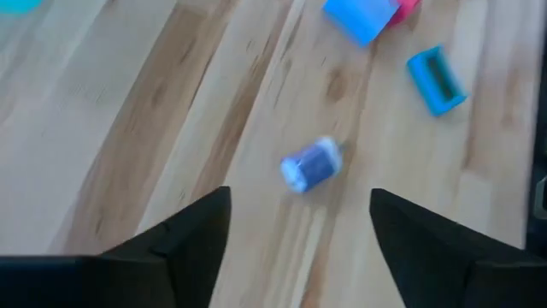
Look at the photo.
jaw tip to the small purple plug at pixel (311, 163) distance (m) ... 0.097
